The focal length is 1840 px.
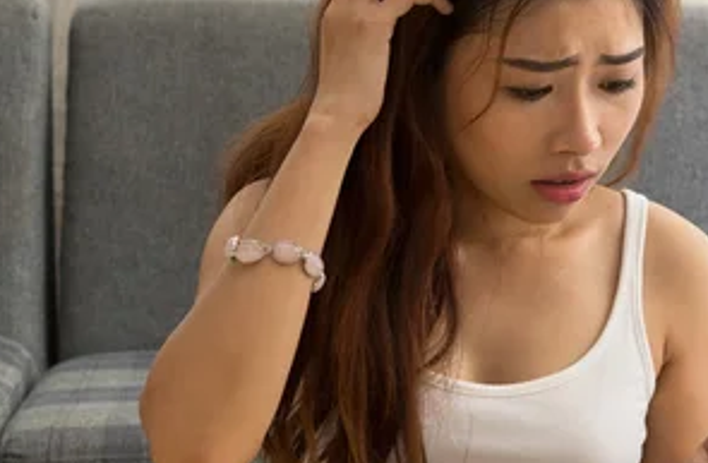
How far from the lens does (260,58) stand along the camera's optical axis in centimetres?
287

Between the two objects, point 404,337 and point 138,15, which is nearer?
point 404,337

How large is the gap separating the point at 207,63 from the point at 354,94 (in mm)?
1345

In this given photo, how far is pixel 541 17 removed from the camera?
154 centimetres

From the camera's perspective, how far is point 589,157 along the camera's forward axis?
1.49m

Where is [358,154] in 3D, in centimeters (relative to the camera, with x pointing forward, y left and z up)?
(168, 0, 7)

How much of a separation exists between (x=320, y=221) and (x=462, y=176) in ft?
0.78

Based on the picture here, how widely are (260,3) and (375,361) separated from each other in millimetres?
1388

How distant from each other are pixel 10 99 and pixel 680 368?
1.47 meters

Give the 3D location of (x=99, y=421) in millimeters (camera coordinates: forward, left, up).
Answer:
(2301, 317, -236)

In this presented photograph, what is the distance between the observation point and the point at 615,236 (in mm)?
1738

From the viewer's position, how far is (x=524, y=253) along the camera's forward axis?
5.71 feet

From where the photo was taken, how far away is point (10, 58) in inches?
113

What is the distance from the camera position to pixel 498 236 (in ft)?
5.79

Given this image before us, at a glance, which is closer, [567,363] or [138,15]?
[567,363]

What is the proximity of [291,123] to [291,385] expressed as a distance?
25 cm

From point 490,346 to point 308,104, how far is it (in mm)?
278

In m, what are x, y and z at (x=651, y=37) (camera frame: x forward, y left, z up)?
(1.69, -0.27, 0.18)

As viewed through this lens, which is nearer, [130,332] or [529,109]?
[529,109]

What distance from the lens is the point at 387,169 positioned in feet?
5.41

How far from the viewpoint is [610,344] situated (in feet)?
5.39
